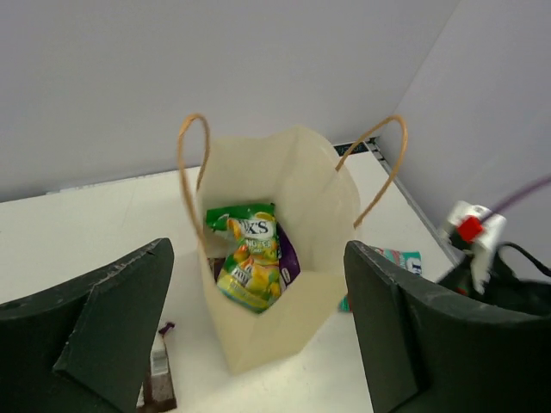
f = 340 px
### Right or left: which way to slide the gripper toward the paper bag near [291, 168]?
right

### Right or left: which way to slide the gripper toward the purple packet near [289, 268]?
right

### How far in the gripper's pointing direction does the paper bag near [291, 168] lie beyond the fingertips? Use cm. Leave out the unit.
23.5

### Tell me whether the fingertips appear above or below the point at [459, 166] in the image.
below

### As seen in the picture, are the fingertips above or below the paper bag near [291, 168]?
below

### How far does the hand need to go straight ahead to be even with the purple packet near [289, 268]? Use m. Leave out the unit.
0.168

